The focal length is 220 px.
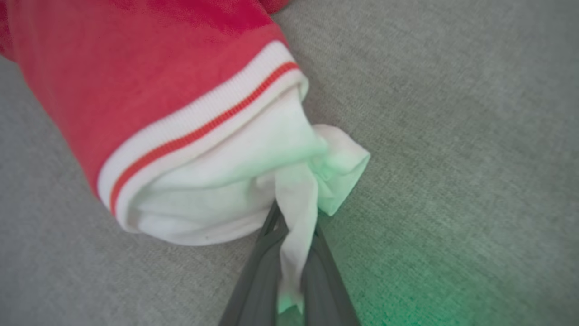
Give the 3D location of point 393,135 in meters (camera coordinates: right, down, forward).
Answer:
(0.045, -0.012, 0.095)

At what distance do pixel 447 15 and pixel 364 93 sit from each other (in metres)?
0.066

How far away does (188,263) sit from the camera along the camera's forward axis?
9.3 centimetres

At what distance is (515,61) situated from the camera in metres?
0.102

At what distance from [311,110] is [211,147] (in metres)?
0.053

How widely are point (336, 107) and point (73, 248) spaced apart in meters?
0.138

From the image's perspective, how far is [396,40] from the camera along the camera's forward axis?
107mm

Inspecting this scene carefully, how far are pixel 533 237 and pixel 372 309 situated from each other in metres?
0.069

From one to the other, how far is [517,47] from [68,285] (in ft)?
0.799

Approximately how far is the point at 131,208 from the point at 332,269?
0.061 metres

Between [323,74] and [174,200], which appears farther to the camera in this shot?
[323,74]

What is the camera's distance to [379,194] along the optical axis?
9.1 cm

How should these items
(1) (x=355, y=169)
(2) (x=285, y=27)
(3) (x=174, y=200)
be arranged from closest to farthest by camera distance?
(3) (x=174, y=200) → (1) (x=355, y=169) → (2) (x=285, y=27)

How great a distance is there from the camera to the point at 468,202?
0.087 meters

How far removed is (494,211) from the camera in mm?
86

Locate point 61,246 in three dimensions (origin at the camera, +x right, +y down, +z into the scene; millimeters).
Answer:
(-108, 40, 102)

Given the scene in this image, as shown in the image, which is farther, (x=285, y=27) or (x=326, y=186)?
(x=285, y=27)

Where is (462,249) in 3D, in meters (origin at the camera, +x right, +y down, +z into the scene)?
(0.066, 0.033, 0.084)

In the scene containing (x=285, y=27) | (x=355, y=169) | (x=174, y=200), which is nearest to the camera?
(x=174, y=200)

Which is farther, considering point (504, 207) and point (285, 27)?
point (285, 27)

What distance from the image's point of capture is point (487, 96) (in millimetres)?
97

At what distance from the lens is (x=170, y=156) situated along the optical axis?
60 millimetres

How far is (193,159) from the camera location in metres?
0.062
